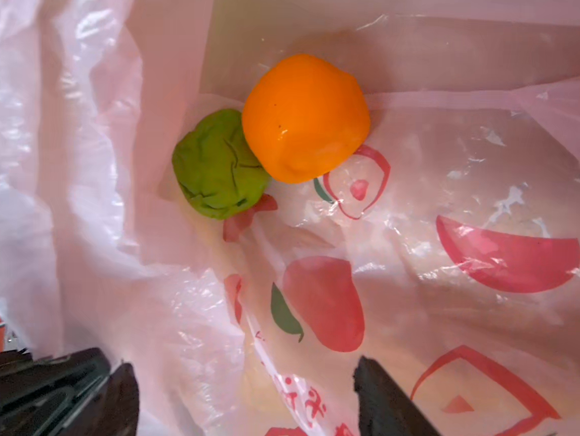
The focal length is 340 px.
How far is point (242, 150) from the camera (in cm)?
22.7
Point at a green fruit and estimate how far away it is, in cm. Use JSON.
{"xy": [221, 175], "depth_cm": 22.7}
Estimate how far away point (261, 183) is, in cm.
24.2
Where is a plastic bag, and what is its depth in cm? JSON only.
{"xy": [514, 253], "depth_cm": 17.2}
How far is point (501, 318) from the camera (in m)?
0.174
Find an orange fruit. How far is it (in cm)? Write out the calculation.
Pixel: (305, 111)
Opposite edges: (257, 157), (353, 76)
Size in pixels = √((353 − 257)² + (157 − 76)²) = 126 px
Physical size ≈ 6.7 cm
Distance from the camera = focal length × physical size ÷ size in pixels = 340 × 6.7 ÷ 126 = 18.1 cm
